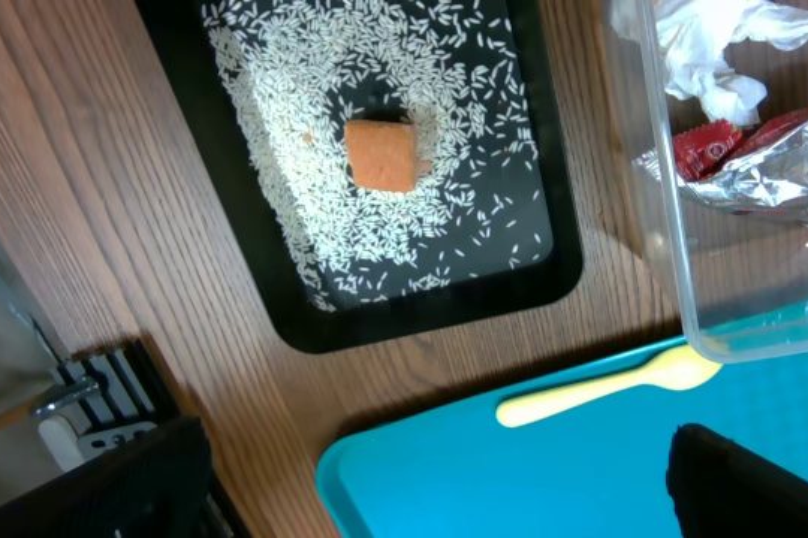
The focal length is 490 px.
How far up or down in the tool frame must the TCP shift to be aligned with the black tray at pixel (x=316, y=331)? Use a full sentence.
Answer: The up/down offset of the black tray at pixel (x=316, y=331) from the tool axis, in the end effector's frame, is 10.2 centimeters down.
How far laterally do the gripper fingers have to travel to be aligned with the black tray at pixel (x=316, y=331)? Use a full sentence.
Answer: Relative to the jaws, the side-to-side position of the black tray is 8.0 centimeters left.
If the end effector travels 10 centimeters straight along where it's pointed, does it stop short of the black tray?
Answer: Yes.
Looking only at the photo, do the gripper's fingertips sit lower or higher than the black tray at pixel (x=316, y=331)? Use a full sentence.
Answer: In the photo, the gripper's fingertips appear lower than the black tray at pixel (x=316, y=331).
